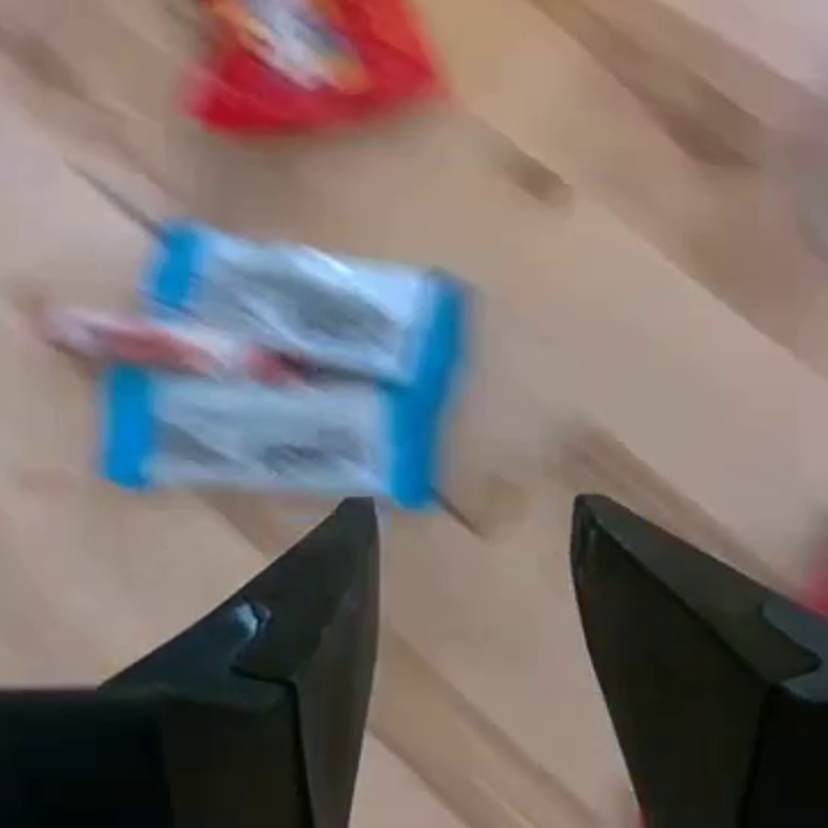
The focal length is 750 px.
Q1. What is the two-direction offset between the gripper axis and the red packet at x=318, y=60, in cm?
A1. left 4.0 centimeters, then up 7.3 centimeters

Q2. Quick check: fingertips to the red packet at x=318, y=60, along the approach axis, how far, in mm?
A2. 130 millimeters

